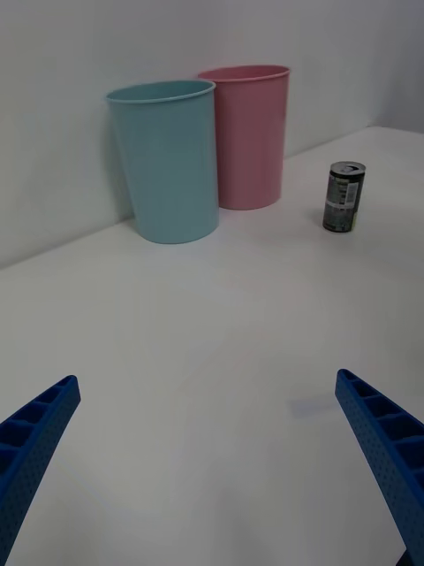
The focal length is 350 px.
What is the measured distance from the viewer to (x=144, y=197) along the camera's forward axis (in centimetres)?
51.5

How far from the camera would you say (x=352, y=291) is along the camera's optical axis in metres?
0.443

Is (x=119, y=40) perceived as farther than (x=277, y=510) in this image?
Yes

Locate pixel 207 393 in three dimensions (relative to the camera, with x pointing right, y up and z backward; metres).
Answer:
(-0.003, -0.103, -0.329)

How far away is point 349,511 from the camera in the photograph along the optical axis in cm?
24.8

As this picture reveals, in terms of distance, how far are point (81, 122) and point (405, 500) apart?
572mm

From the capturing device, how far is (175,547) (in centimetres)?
23.1

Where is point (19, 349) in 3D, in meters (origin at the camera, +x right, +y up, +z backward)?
(-0.212, -0.072, -0.383)

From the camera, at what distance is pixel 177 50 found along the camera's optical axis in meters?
0.564

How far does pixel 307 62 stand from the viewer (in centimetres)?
76.1

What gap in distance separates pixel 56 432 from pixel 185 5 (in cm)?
65.2

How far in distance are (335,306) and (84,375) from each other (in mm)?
295

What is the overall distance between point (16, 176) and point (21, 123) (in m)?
0.072

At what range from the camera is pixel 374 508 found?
25.1 centimetres

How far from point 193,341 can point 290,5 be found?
69.5 centimetres

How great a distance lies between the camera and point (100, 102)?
519mm

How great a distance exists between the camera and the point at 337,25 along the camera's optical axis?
2.529 feet

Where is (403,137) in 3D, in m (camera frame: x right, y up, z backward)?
(0.513, 0.392, -0.916)

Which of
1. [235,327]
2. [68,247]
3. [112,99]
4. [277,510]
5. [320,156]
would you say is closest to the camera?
[277,510]

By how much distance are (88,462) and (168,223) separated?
35.2 centimetres

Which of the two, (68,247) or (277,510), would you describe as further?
(68,247)

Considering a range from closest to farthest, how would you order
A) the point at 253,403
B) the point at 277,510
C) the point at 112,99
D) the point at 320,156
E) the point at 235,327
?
the point at 277,510 → the point at 253,403 → the point at 235,327 → the point at 112,99 → the point at 320,156

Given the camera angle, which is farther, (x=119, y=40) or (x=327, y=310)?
(x=119, y=40)
